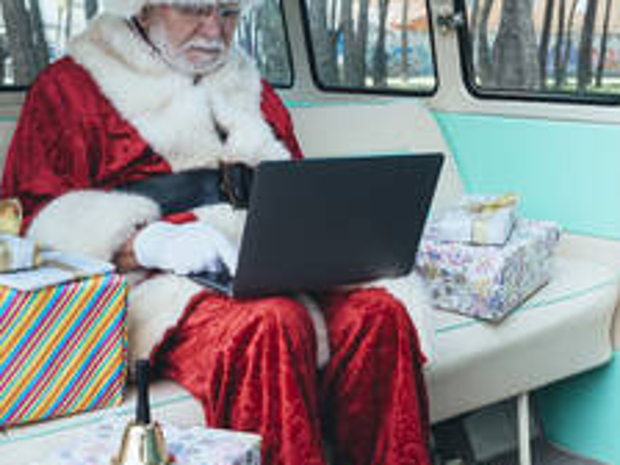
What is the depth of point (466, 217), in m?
3.049
